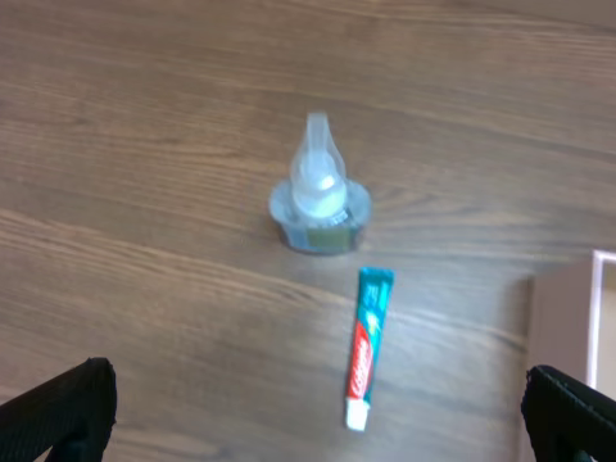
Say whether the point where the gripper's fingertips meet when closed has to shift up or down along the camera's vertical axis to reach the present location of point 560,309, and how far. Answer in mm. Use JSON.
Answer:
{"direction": "down", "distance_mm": 32}

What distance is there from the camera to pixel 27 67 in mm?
499

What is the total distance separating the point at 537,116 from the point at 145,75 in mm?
446

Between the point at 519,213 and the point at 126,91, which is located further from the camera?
the point at 126,91

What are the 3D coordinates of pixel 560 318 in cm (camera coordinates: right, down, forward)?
(21.1, 7.3, 33.7)

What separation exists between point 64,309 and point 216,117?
0.25 meters

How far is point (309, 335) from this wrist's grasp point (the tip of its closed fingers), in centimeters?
31.4

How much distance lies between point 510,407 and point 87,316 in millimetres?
414

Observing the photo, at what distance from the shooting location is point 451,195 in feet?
1.42

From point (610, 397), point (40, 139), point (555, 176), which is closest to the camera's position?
point (610, 397)

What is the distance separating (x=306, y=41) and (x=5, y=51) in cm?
35.7

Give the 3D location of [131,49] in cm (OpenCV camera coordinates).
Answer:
(-20.8, -21.5, 49.8)

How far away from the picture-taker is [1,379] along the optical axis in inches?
16.00

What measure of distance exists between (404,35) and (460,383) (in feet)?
1.27

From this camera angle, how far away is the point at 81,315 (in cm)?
41.9

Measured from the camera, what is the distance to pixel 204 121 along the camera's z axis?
46.8 cm

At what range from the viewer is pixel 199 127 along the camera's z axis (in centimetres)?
46.6

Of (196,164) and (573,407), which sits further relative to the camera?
(196,164)

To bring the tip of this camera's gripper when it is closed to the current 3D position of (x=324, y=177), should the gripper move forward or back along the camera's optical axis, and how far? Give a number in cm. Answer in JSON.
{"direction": "forward", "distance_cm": 19.1}

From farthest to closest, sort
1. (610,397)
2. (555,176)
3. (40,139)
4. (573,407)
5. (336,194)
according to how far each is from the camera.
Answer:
(40,139) > (555,176) > (610,397) > (336,194) > (573,407)

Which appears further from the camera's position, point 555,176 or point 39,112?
point 39,112

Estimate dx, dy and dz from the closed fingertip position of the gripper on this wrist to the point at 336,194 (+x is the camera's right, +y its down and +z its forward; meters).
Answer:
(0.018, -0.061, 0.207)

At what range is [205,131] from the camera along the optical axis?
0.47m

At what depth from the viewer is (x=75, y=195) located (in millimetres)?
452

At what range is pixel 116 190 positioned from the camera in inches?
17.78

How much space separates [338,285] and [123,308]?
0.700ft

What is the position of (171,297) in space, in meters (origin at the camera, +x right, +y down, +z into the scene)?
(-0.135, 0.066, 0.418)
